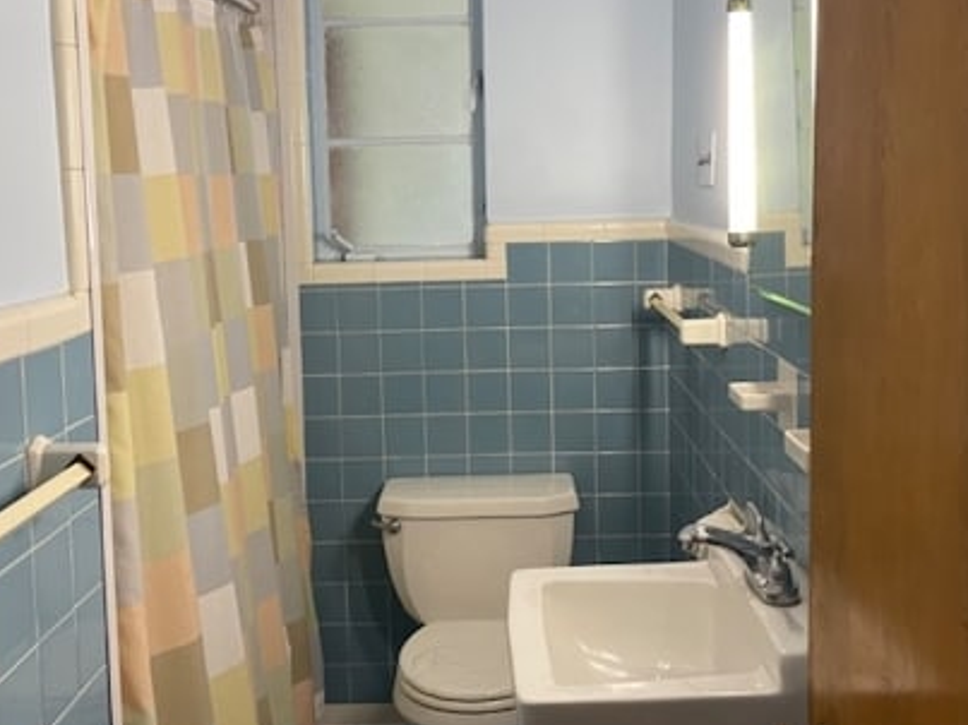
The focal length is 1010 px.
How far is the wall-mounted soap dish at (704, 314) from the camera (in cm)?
190.2
